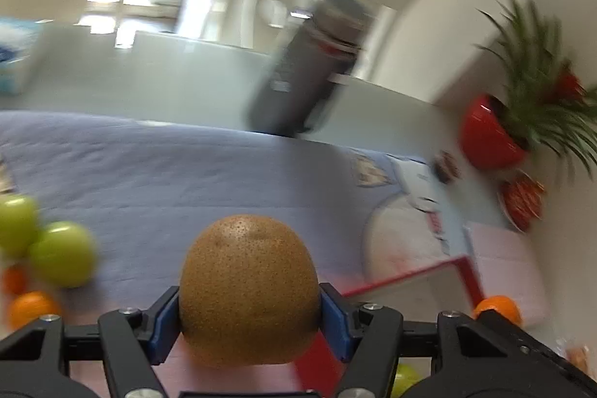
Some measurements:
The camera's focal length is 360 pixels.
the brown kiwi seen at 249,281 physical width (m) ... 0.05
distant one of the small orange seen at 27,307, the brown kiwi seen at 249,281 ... small orange
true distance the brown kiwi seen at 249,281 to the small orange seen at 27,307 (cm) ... 19
